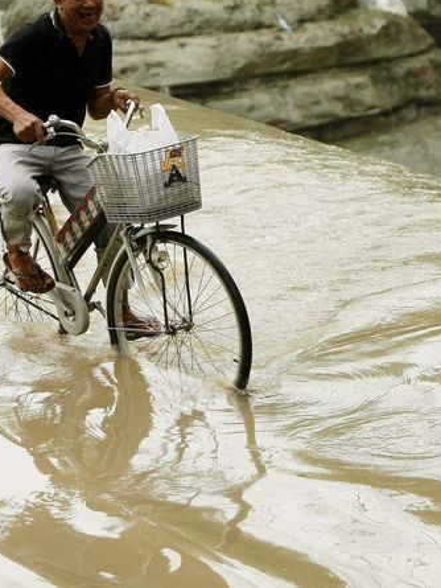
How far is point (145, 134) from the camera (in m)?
9.492
